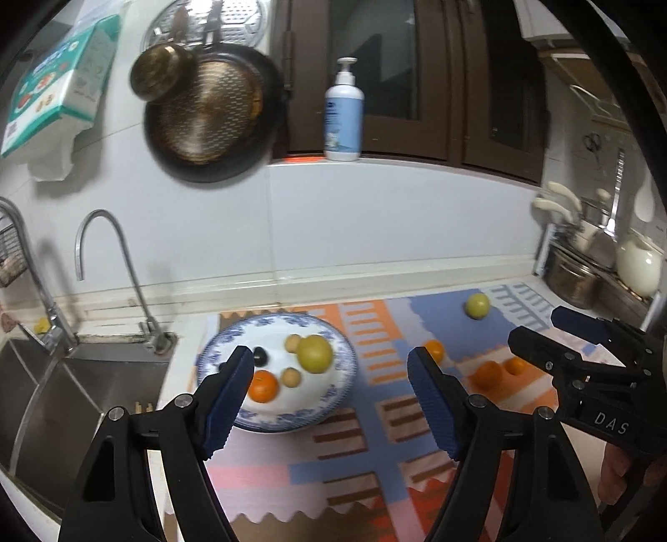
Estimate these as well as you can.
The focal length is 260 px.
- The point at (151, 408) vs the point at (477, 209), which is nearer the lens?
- the point at (151, 408)
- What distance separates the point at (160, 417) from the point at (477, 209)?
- 57.8 cm
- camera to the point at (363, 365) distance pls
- 33.9 cm
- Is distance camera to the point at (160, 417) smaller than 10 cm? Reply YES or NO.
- YES
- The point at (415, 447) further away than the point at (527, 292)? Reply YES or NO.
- NO
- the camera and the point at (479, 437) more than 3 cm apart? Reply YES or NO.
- YES
